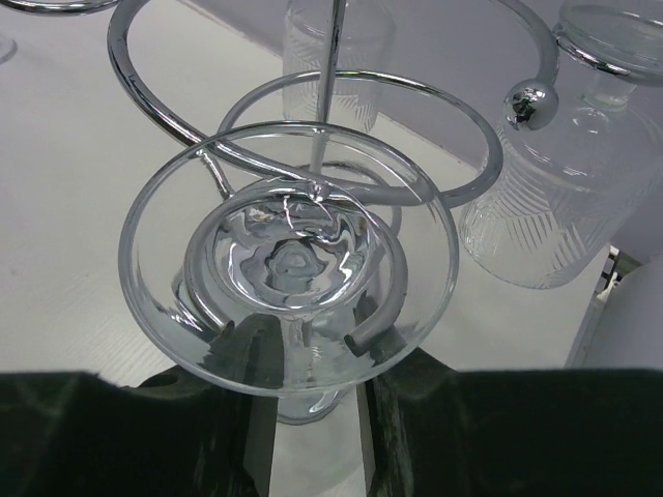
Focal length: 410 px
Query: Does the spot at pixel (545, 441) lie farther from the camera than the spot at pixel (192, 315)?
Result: no
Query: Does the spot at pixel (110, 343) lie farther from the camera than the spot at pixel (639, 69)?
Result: yes
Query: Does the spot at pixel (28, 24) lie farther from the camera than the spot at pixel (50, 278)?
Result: yes
